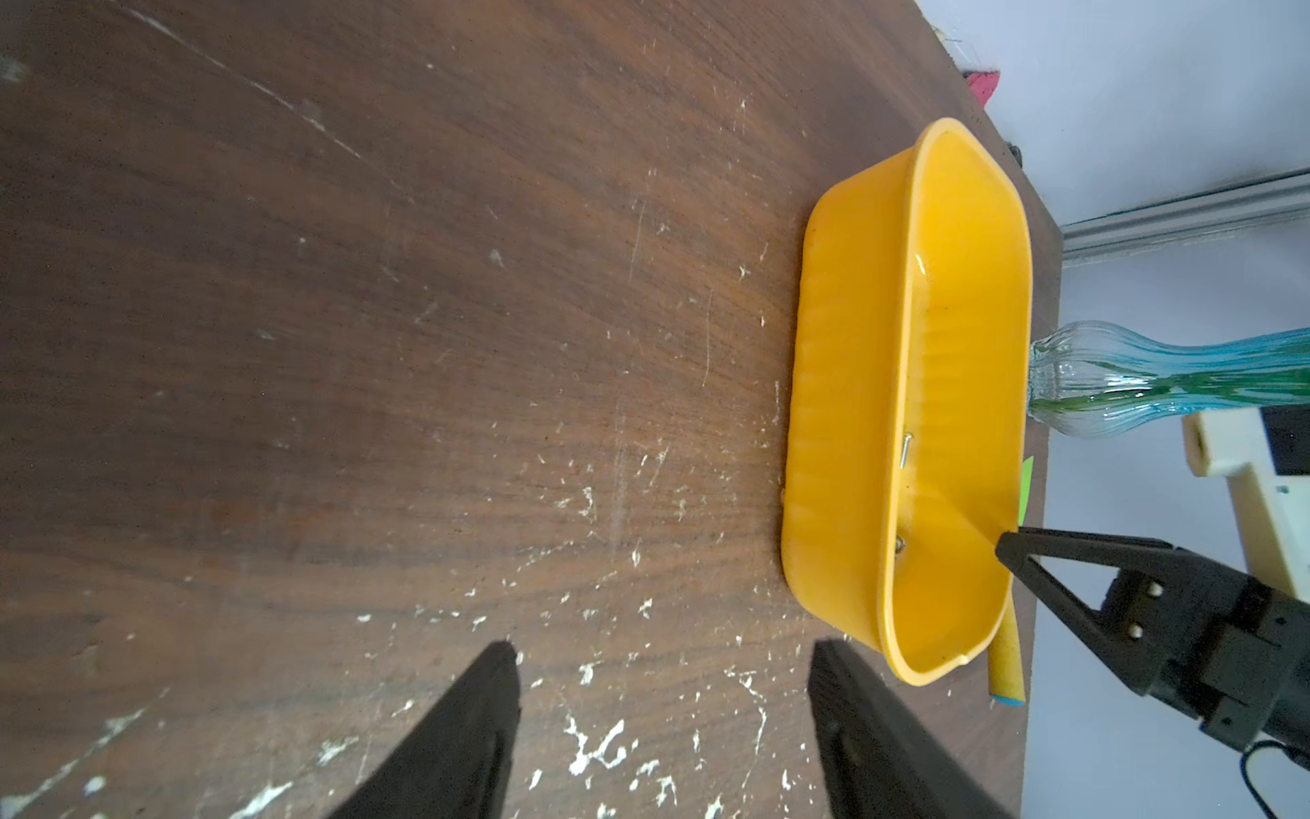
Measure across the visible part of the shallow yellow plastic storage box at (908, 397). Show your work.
Real size ≈ 21.1 cm
Endpoints: (890, 664), (927, 128)
Size in the image = √((927 - 890)² + (664 - 128)²) = 537 px
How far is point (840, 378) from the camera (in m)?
0.21
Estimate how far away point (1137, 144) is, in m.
0.47
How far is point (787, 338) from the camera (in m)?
0.25
